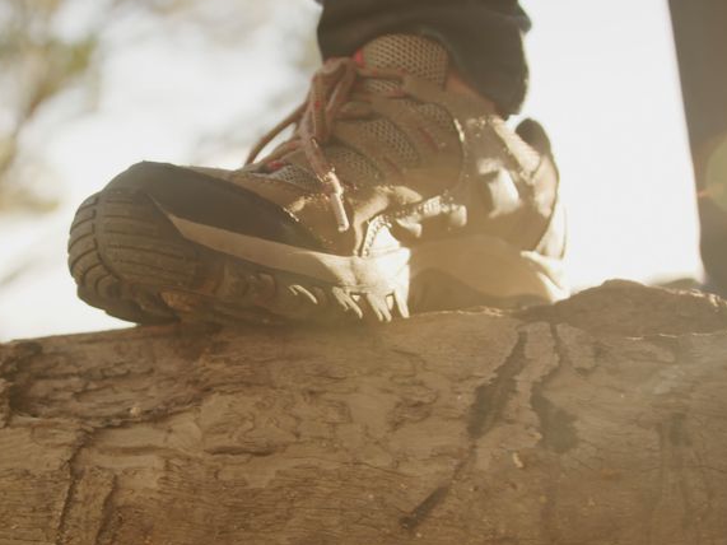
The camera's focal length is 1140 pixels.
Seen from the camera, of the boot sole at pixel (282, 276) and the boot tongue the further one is the boot tongue.
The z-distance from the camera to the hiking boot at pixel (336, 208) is 22.2 in.
